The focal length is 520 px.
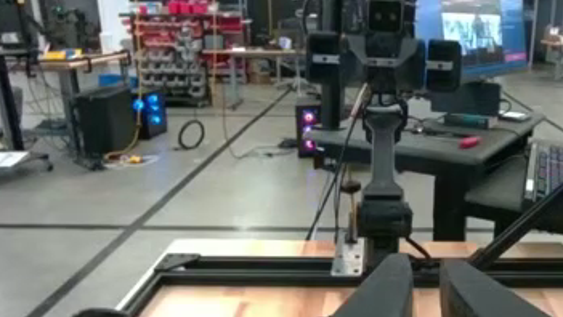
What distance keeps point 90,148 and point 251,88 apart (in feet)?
4.619

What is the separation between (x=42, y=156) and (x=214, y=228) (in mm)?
1407

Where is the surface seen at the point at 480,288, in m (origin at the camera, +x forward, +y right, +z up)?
(0.082, 0.033, -0.022)

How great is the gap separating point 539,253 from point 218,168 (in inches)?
89.57

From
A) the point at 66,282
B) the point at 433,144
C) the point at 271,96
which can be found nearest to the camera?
the point at 433,144

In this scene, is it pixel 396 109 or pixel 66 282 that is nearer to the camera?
pixel 396 109

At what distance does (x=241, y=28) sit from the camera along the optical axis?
3925mm

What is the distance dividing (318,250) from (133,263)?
1.377 metres

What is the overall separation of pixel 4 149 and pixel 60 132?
0.303 meters

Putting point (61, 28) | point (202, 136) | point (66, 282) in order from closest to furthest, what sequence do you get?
1. point (66, 282)
2. point (202, 136)
3. point (61, 28)

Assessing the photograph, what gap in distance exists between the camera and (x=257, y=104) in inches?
158.29

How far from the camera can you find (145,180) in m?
2.835

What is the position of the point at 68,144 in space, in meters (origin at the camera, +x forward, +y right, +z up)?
(3.292, -1.213, 0.072)

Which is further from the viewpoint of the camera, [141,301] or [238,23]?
[238,23]

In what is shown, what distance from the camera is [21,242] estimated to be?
2.313 m

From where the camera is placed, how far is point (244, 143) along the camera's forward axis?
3284 millimetres

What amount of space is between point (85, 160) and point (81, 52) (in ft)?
2.232

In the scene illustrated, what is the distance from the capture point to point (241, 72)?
13.130 ft

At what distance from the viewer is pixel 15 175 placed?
3.058m

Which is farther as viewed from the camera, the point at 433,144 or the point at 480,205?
the point at 433,144

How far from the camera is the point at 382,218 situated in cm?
73.3

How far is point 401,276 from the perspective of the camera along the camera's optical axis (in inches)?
3.58

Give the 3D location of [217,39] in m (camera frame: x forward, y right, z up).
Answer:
(3.902, -0.435, 0.848)
